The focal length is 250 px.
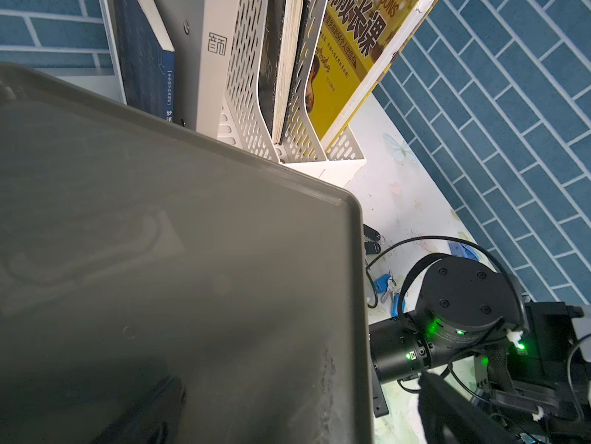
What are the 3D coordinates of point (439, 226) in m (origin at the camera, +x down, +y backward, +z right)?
(0.013, -0.577, 0.340)

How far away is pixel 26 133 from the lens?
0.12m

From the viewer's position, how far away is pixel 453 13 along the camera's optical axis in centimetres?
57.2

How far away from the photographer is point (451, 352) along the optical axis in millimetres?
213

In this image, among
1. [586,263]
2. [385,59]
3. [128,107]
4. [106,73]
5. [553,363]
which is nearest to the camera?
[128,107]

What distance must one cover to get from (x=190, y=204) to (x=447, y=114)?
706 millimetres

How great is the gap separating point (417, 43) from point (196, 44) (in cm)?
65.4

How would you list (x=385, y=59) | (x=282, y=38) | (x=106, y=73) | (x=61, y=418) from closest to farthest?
(x=61, y=418) → (x=282, y=38) → (x=385, y=59) → (x=106, y=73)

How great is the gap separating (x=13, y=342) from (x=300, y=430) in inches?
4.39

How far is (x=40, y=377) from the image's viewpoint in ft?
0.27

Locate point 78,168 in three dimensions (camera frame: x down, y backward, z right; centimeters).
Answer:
(-2.3, -11.7, -9.9)

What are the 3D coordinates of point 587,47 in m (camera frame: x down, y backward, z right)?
(-0.281, -0.442, 0.507)

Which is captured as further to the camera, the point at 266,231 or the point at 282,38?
the point at 282,38

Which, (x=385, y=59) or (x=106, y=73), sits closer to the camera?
(x=385, y=59)

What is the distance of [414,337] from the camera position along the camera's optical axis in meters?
0.24

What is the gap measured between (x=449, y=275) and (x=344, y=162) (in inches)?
9.38

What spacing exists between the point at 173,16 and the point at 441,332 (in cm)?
32.7

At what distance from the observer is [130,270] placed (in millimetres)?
108

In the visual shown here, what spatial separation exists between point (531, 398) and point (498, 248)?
53.0 centimetres

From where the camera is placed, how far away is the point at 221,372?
103mm

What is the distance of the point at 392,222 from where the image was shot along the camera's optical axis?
512mm

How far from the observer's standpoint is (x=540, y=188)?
529 mm

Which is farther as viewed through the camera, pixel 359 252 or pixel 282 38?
pixel 282 38
